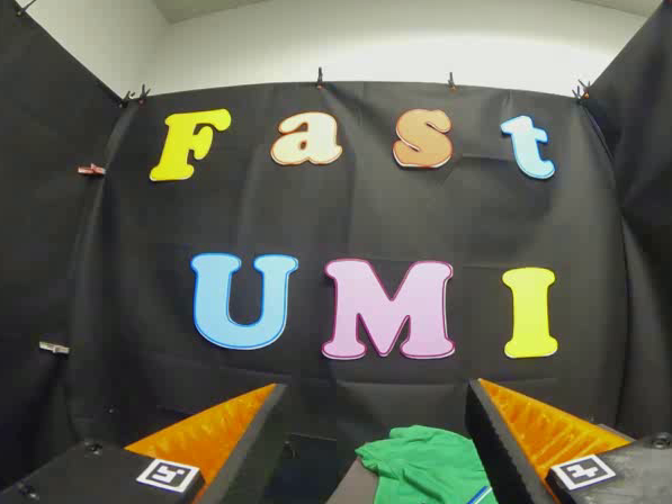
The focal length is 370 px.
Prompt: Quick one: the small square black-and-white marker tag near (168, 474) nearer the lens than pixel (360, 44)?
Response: Yep.

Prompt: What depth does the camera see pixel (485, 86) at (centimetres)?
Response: Approx. 122.8 centimetres.

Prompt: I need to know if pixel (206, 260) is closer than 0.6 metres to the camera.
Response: Nope.

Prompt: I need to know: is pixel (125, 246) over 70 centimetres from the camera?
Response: Yep.

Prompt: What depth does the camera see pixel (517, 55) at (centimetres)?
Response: Approx. 133.4 centimetres.

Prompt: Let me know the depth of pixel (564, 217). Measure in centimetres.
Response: Approx. 96.2 centimetres.

